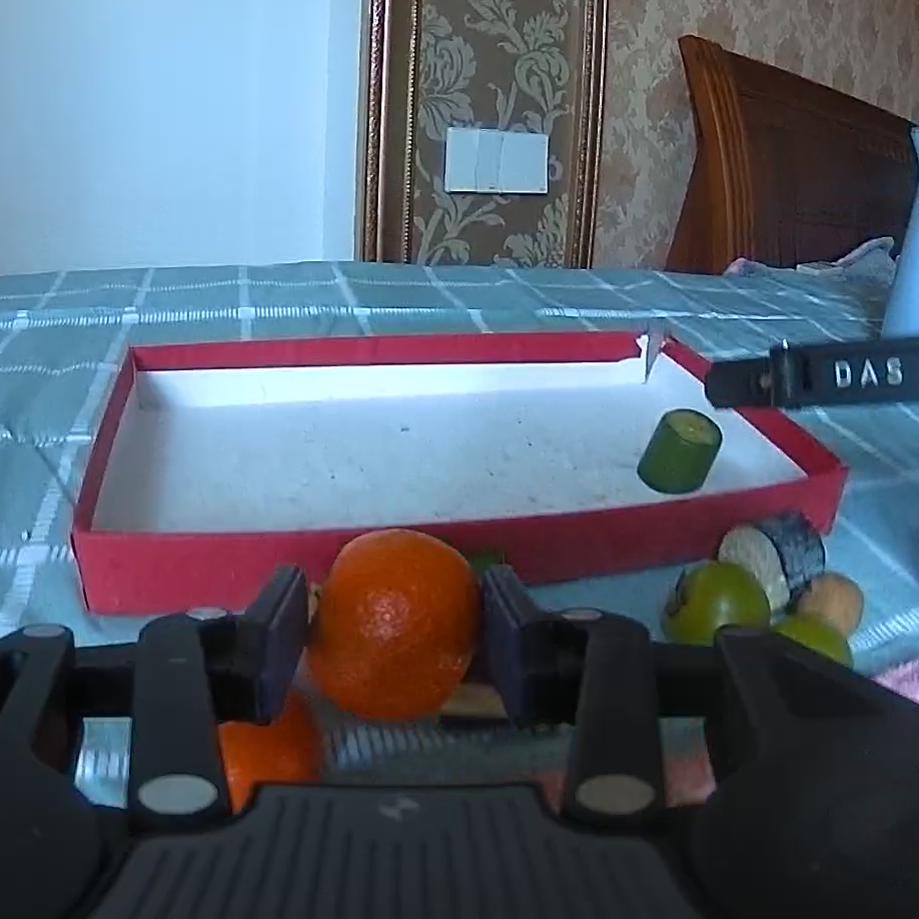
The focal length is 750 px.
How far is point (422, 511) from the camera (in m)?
0.311
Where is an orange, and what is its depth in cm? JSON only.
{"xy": [392, 640], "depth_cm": 13.7}
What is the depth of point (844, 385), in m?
0.192
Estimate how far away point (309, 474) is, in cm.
33.4
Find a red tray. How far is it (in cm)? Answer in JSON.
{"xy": [247, 458], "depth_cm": 34.2}
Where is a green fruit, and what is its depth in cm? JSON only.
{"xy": [715, 595], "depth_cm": 21.8}
